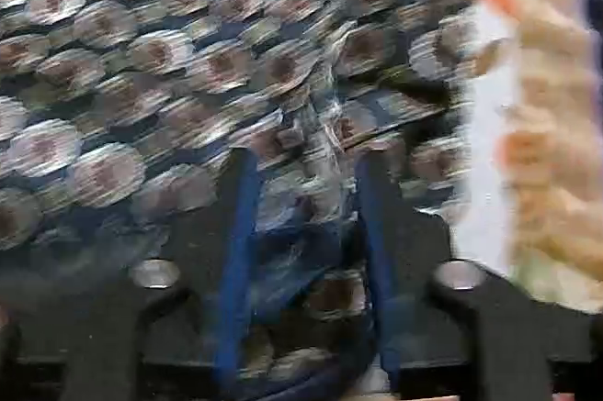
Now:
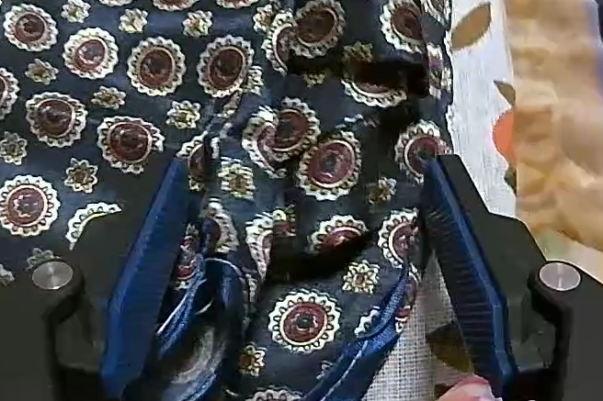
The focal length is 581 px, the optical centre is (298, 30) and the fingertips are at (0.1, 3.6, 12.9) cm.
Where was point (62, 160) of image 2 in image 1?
[131, 136]
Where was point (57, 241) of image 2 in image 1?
[126, 208]
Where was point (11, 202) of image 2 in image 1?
[85, 174]
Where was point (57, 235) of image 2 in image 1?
[126, 202]
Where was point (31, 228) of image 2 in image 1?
[104, 199]
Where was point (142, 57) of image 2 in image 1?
[207, 58]
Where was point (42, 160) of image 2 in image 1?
[113, 136]
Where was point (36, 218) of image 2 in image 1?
[108, 190]
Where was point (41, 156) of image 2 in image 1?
[112, 133]
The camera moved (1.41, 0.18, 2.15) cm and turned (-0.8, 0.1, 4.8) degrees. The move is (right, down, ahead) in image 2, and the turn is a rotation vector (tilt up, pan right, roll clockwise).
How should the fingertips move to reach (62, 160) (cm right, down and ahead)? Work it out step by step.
Same point in image 1: (131, 136)
Lens distortion: too large to triangulate
Estimated depth ≈ 13.3 cm
Right of the camera ≈ -5.9 cm
Down from the camera ≈ 3.2 cm
From the fingertips = (right, down, depth) − fingertips = (-5.9, 3.2, 13.3) − (0.1, 3.6, 12.9) = (-6.0, -0.4, 0.4) cm
If I closed now, would that point be between the fingertips? no
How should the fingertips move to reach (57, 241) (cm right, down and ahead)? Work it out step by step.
Same point in image 1: (126, 208)
Lens distortion: too large to triangulate
Estimated depth ≈ 12.0 cm
Right of the camera ≈ -5.6 cm
Down from the camera ≈ 4.9 cm
From the fingertips = (right, down, depth) − fingertips = (-5.6, 4.9, 12.0) − (0.1, 3.6, 12.9) = (-5.7, 1.3, -0.9) cm
If I closed now, would that point be between the fingertips? no
